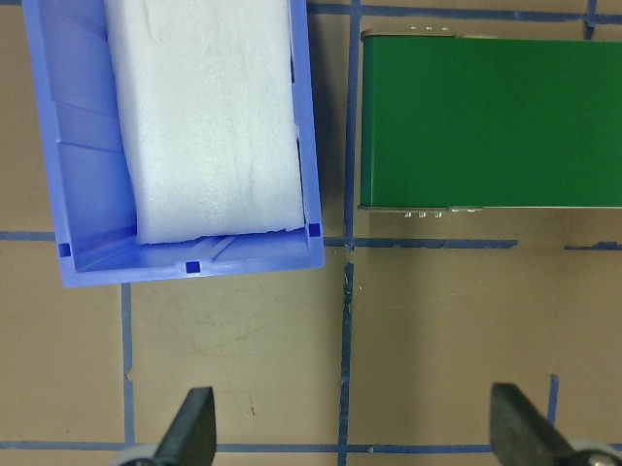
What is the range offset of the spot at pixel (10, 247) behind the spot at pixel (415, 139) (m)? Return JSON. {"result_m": 0.076}
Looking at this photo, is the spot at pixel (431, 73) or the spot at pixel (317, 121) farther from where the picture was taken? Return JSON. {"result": "spot at pixel (317, 121)"}
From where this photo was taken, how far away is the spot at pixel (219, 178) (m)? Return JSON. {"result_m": 0.435}
